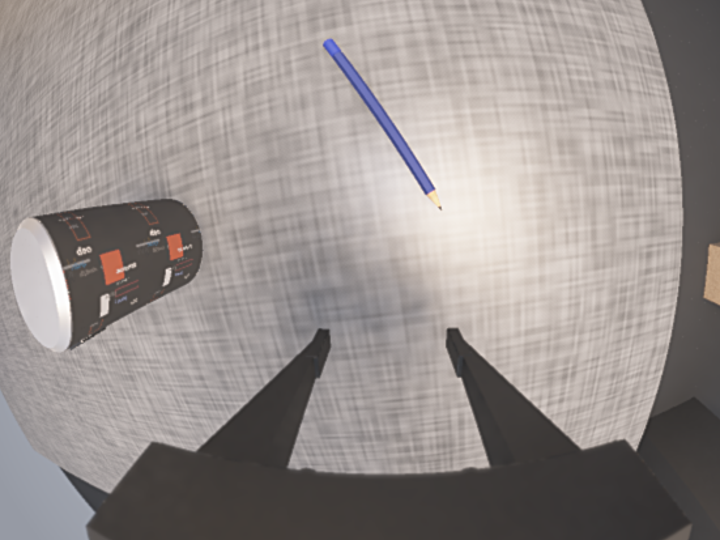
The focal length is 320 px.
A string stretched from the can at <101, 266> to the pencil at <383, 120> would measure 16.6 centimeters.
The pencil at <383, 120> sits 16.8 centimeters from the camera.
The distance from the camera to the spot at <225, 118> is 18.4 centimeters.
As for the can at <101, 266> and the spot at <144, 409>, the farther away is the spot at <144, 409>.
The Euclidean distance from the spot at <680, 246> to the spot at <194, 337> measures 40.1 centimeters.
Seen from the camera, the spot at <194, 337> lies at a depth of 22.7 centimeters.
